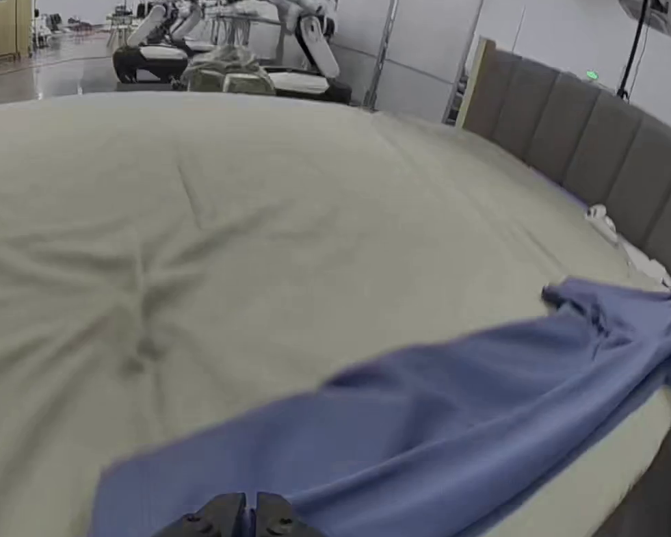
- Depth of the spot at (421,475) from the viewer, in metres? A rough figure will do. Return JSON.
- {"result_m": 0.16}
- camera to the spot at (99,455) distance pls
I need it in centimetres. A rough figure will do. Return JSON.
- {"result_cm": 15}
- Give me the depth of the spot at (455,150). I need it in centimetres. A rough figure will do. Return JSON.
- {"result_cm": 101}
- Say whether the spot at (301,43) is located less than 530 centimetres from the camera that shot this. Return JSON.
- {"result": true}
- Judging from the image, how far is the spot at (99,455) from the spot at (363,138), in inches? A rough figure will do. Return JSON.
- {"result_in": 31}
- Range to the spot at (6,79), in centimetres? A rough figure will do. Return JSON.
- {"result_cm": 350}
